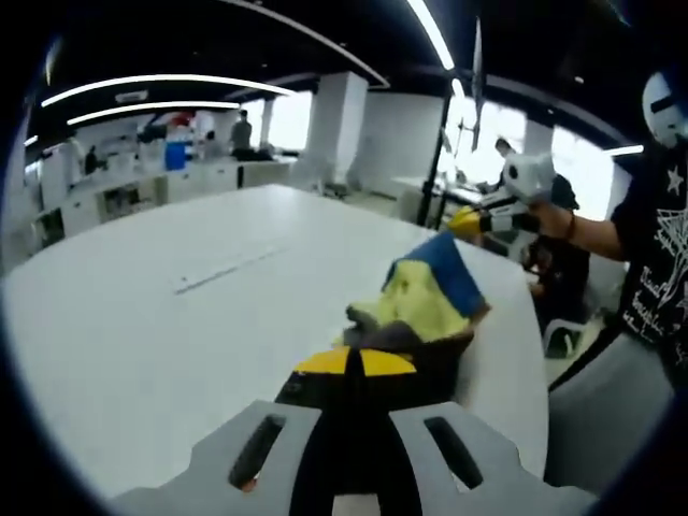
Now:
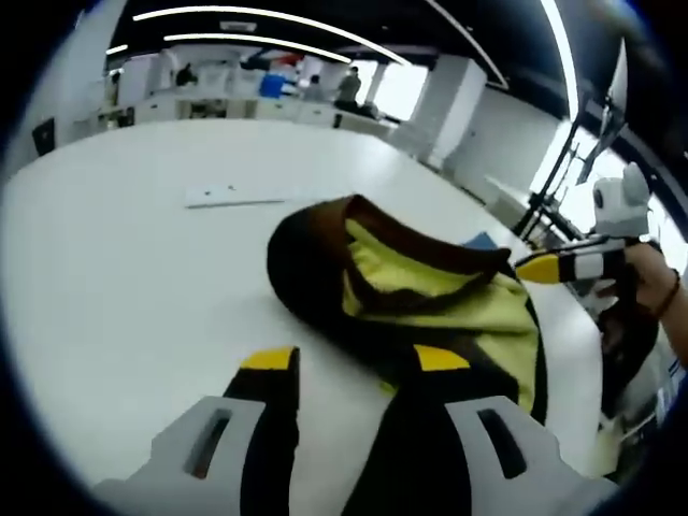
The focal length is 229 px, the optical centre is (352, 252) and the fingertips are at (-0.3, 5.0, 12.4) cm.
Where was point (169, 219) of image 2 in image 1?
[166, 309]
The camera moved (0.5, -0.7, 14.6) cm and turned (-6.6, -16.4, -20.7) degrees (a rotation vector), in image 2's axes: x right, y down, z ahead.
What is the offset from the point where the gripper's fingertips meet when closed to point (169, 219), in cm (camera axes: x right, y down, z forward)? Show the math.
Same point in image 1: (166, 309)
Lens distortion: too large to triangulate
Estimated depth ≈ 18.8 cm
Right of the camera ≈ -19.9 cm
Down from the camera ≈ -3.6 cm
Offset = (right, down, depth) − fingertips = (-19.9, -3.6, 18.8) − (-0.3, 5.0, 12.4) = (-19.6, -8.6, 6.4) cm
Would the fingertips close on that exact spot? no
